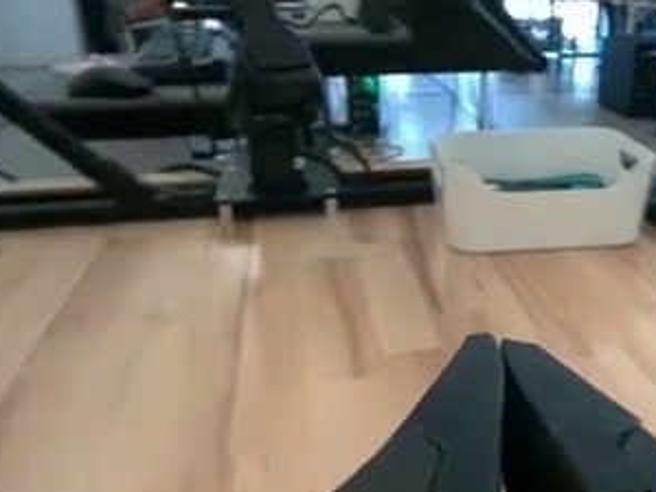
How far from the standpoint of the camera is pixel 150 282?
2.010 ft

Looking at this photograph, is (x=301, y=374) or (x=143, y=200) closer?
(x=301, y=374)

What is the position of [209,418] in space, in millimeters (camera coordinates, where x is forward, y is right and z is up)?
(428, -67, -100)

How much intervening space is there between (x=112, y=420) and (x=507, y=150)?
1.506ft

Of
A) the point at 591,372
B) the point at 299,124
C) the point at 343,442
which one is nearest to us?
the point at 343,442

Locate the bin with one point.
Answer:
(540,189)

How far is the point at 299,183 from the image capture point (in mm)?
758

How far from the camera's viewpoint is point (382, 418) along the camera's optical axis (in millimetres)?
413

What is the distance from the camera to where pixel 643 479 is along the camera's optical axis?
60 mm

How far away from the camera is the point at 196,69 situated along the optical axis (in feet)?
3.641

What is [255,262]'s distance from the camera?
63.4 cm

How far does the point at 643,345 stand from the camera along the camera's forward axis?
1.514 ft

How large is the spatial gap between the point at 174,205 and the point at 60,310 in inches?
8.01

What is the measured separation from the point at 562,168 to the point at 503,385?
679mm

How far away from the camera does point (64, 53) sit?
5.594 meters

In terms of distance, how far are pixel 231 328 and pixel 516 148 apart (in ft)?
1.172

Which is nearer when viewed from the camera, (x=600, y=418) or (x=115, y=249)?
(x=600, y=418)

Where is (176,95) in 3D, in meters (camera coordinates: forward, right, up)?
(1.062, -0.212, 0.215)
